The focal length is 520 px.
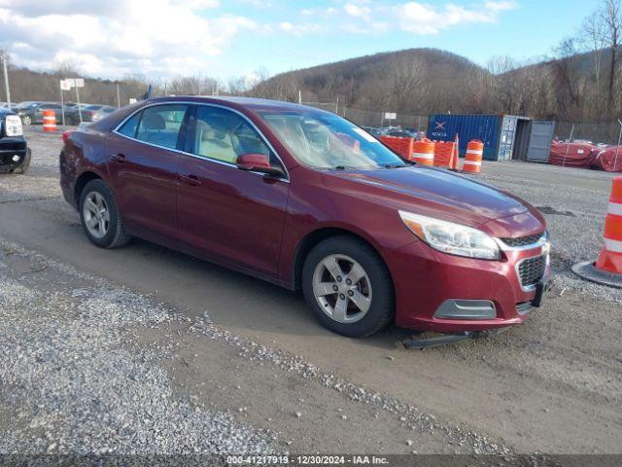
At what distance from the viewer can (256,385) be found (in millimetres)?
3094

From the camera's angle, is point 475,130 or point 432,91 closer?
point 475,130

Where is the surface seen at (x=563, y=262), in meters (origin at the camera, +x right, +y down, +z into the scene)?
(2.88, 0.33, 5.95)

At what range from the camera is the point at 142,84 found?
59719 millimetres

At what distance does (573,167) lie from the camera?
26219 millimetres

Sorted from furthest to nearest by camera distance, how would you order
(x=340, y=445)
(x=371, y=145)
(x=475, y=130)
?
(x=475, y=130)
(x=371, y=145)
(x=340, y=445)

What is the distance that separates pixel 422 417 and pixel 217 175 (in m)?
2.54

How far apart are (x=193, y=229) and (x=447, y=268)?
2.30m

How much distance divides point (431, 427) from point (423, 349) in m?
0.94

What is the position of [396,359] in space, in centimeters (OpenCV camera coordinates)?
(57, 85, 351)

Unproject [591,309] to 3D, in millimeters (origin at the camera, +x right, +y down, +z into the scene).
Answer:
(2438, 663, 4531)

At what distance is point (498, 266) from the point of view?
3381 mm

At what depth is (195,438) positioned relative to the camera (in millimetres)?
2586

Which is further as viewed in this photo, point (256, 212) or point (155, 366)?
point (256, 212)

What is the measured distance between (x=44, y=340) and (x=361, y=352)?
215cm

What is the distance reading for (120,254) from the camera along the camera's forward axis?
18.0 ft

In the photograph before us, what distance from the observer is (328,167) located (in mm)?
4121

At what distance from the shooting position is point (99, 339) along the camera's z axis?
3.58 meters

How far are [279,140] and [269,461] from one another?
8.29ft

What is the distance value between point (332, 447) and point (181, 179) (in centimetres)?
285

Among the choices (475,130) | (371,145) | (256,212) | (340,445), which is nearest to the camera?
(340,445)

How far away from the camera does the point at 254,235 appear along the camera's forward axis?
4145 millimetres

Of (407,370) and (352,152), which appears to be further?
(352,152)
